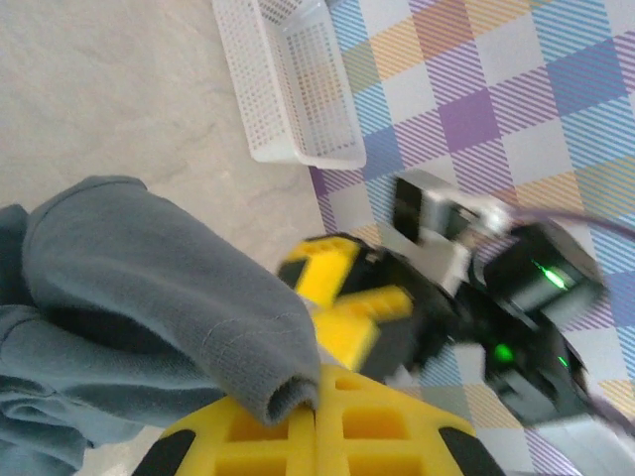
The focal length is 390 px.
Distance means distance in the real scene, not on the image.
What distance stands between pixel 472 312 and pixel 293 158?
345mm

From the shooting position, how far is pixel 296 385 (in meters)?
0.073

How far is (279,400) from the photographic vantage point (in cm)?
7.1

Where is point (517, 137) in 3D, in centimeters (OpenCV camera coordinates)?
(34.6, -17.2, 65.2)

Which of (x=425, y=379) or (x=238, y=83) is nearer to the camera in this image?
(x=238, y=83)

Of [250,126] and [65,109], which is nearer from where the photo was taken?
[65,109]

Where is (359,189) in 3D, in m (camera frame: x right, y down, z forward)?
(0.099, -0.102, 0.805)

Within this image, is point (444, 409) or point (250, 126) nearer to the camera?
point (250, 126)

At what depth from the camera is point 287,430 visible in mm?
67

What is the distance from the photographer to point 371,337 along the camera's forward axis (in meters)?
0.216

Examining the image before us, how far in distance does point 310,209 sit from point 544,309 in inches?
19.73

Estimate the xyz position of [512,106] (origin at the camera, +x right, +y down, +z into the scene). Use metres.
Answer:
(0.337, -0.223, 0.649)

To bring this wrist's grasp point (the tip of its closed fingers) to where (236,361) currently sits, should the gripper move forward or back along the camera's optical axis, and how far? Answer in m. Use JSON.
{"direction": "back", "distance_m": 0.024}

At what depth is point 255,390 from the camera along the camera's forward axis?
66 millimetres

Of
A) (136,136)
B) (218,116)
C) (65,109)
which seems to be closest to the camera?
(65,109)

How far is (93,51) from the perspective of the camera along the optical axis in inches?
16.74

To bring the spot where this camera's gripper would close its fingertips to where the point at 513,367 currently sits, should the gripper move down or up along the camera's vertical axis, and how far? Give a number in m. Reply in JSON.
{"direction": "down", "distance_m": 0.063}

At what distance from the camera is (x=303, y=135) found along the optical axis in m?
0.765

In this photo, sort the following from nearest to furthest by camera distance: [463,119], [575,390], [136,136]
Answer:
[575,390] < [136,136] < [463,119]

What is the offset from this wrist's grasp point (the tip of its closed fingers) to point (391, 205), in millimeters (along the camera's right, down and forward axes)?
(58, -60, 195)

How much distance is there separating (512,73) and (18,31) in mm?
676

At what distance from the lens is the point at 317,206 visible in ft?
2.496

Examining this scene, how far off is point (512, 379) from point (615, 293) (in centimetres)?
45.8

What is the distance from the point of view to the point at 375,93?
0.762 metres

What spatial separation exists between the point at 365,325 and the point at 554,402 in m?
0.195

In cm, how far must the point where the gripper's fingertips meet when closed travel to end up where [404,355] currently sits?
15.6

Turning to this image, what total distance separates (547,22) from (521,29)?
0.118 ft
